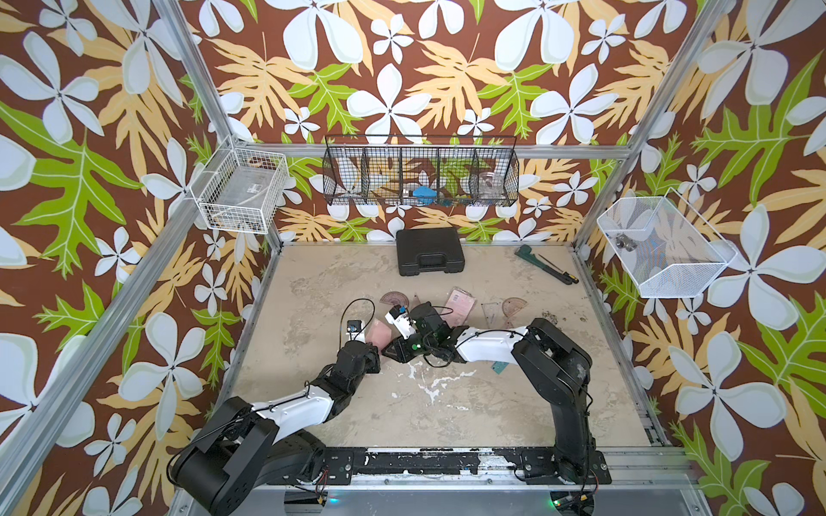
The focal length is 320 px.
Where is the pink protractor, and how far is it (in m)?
(510, 305), 1.053 m
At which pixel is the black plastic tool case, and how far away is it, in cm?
(418, 249), 117.1 cm
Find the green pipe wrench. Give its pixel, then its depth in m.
(524, 251), 1.195 m
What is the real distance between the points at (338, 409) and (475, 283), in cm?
64.0
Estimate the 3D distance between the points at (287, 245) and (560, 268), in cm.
104.8
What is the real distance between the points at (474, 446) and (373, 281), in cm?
60.5
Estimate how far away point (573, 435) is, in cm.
59.0
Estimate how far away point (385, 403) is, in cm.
86.4
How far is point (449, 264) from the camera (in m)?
1.10
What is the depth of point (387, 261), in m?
1.18
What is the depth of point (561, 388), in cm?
50.5
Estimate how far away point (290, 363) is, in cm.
93.1
